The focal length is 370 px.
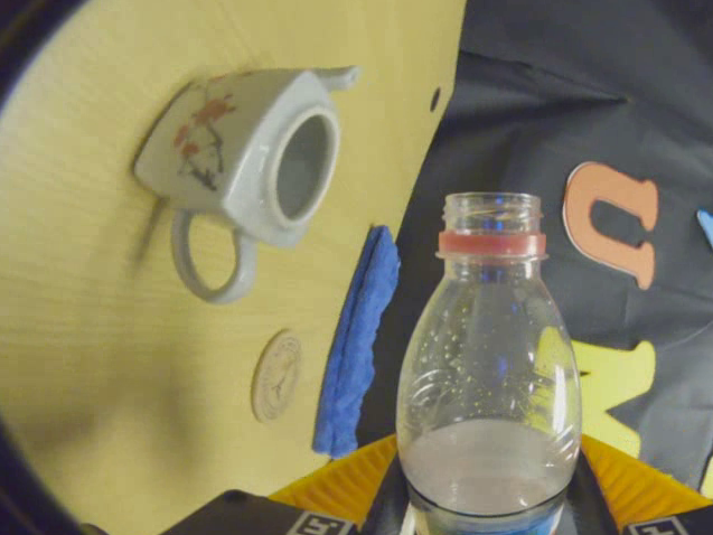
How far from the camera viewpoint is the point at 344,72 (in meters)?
0.131

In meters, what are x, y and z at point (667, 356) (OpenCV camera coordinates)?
(0.711, 0.248, 0.595)

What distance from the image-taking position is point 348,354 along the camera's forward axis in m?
0.466

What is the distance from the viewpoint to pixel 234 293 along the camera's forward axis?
112 mm

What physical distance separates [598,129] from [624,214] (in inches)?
12.55

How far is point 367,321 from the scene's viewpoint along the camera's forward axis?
50.6 cm

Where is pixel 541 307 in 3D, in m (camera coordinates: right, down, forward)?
(0.050, 0.013, 0.090)

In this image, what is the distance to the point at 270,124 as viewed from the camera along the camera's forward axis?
0.313ft

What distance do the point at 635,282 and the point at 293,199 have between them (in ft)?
2.913

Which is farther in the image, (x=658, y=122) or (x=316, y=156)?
(x=658, y=122)

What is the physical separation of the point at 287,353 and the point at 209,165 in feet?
0.909

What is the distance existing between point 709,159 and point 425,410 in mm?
1438

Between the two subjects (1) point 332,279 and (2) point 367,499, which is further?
(1) point 332,279

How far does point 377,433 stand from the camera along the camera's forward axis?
2.138ft

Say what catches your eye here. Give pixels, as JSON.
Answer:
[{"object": "water bottle", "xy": [489, 393]}]

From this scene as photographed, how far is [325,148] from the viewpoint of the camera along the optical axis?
0.138m

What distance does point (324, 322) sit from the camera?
1.428 ft

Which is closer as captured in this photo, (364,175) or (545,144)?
(364,175)
